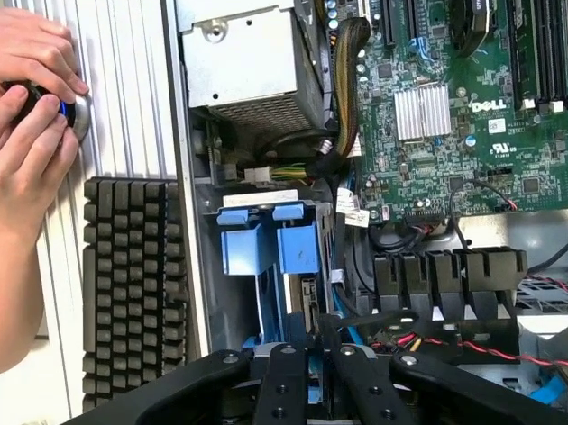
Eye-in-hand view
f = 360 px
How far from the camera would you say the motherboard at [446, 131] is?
0.301 m

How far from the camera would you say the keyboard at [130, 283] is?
0.373 m

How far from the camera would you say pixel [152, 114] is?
0.395 m

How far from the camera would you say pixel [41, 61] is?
0.367 m

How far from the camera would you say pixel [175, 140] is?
0.201 m

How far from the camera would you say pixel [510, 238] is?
0.314 m

